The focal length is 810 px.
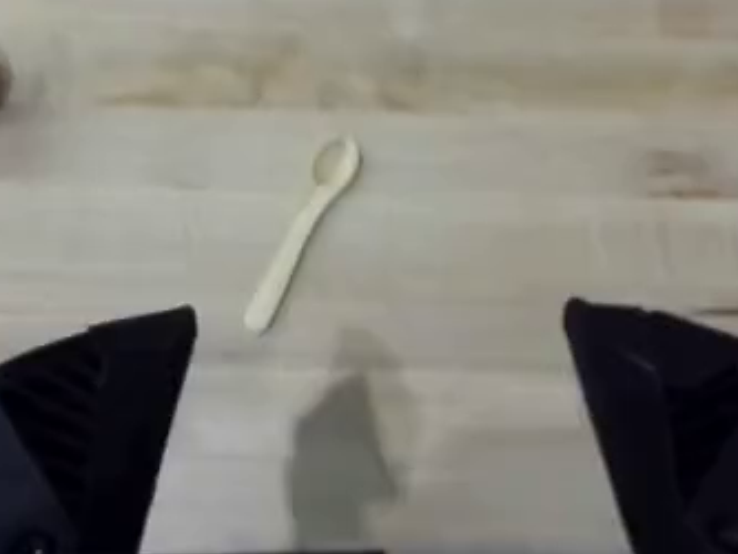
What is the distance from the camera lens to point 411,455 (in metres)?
0.382

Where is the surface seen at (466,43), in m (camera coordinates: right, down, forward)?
(0.053, -0.126, 0.433)

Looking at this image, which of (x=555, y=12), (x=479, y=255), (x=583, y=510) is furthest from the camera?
(x=555, y=12)

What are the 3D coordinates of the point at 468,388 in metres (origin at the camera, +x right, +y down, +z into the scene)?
(0.048, 0.053, 0.388)

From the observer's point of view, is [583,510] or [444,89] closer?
[583,510]

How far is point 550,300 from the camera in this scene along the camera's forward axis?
0.397m

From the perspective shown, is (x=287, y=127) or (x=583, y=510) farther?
(x=287, y=127)

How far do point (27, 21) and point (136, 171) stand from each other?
0.374 ft

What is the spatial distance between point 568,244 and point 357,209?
10.7cm

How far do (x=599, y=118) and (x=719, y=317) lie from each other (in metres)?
0.117

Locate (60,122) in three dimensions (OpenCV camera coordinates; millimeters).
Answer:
(-164, -82, 431)

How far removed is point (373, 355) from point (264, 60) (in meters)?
0.171

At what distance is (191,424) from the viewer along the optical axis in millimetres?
390

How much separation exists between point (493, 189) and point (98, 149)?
0.207m

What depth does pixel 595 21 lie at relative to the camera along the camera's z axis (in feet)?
1.422

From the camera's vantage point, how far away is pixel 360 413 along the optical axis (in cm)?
38.8

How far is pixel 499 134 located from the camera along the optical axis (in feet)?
1.375

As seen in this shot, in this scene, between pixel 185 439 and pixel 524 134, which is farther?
pixel 524 134

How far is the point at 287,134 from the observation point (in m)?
0.424

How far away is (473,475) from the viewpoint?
0.379 metres

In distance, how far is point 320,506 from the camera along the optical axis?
378mm

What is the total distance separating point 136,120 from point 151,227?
6.1cm

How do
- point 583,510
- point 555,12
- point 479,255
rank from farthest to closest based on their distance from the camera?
point 555,12 → point 479,255 → point 583,510
